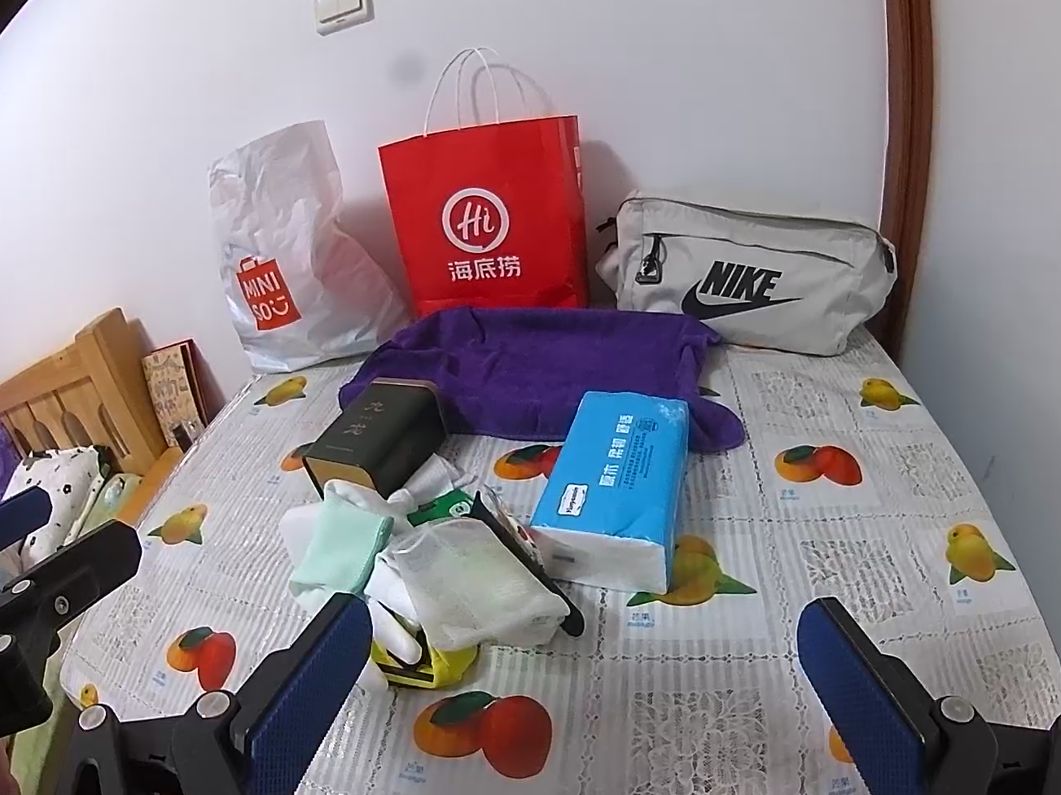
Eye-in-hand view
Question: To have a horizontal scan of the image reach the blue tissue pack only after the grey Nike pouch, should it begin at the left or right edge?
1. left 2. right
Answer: 2

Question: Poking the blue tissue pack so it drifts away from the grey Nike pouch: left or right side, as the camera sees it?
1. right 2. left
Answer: 1

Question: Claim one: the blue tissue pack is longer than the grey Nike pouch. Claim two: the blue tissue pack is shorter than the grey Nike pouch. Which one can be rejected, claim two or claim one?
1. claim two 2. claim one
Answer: 2

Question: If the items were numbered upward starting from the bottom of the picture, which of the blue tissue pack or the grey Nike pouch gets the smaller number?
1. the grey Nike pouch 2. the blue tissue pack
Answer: 2

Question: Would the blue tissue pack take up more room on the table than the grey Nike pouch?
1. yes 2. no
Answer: 2

